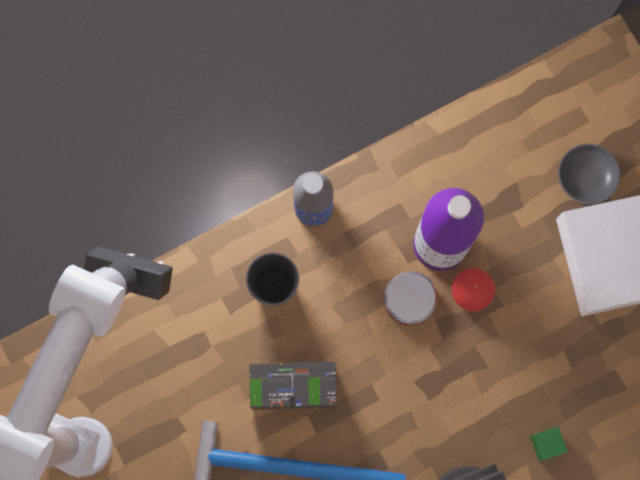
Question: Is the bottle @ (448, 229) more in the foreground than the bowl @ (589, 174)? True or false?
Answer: True

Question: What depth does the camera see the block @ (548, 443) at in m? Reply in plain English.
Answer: It's 2.02m away.

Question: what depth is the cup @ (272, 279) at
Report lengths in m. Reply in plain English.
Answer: It's 2.11m away.

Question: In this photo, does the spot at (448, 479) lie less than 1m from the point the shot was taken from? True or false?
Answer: False

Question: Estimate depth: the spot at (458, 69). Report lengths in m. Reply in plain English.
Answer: It's 3.13m away.

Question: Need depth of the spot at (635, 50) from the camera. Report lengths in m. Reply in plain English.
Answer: It's about 2.18m away.

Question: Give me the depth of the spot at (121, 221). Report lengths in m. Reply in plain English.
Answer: I'd say 3.06m.

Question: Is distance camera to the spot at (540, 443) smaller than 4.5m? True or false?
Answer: True

